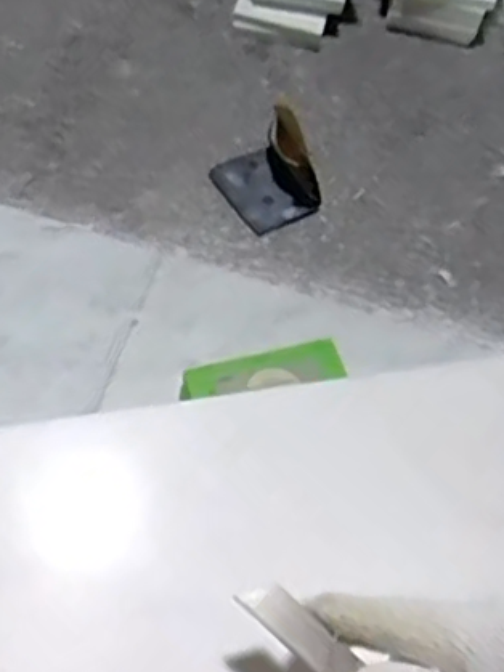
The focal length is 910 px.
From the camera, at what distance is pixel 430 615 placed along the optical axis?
38.2 cm

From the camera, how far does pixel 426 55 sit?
2.518 feet

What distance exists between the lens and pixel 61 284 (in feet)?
1.886

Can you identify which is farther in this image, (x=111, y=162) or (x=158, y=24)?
(x=158, y=24)

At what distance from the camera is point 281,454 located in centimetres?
49.4

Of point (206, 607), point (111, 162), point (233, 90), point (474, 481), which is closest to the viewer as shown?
point (206, 607)

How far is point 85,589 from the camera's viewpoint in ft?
1.443

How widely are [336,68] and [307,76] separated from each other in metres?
0.032

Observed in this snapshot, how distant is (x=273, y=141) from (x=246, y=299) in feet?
0.474

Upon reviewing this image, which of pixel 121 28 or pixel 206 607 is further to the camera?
pixel 121 28

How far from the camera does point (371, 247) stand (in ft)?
2.099

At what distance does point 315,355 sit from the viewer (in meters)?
0.534

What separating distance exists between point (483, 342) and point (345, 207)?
0.138 m

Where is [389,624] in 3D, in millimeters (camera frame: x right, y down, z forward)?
(56, 118, 387)

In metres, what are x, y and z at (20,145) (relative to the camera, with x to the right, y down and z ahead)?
(-0.169, -0.139, 0.651)

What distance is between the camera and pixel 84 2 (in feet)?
2.463

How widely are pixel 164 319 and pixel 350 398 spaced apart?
0.132 meters

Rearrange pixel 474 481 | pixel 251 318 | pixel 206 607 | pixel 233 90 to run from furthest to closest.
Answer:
pixel 233 90 > pixel 251 318 > pixel 474 481 > pixel 206 607

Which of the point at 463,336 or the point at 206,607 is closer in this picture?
the point at 206,607

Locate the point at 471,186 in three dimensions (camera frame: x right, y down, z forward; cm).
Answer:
(16.6, -11.4, 68.9)

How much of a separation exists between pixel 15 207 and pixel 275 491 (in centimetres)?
27.4

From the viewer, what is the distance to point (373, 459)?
0.504m

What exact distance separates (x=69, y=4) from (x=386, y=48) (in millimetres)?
273
